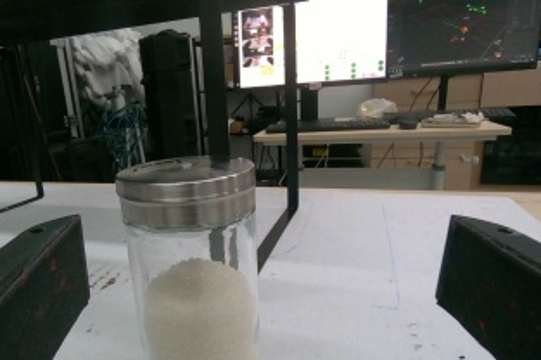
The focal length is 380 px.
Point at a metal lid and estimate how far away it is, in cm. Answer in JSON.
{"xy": [187, 192], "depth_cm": 11.1}
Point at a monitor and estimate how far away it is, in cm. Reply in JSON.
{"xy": [474, 37], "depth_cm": 133.4}
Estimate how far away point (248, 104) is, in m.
3.26
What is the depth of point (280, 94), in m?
2.85
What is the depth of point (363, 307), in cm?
22.0
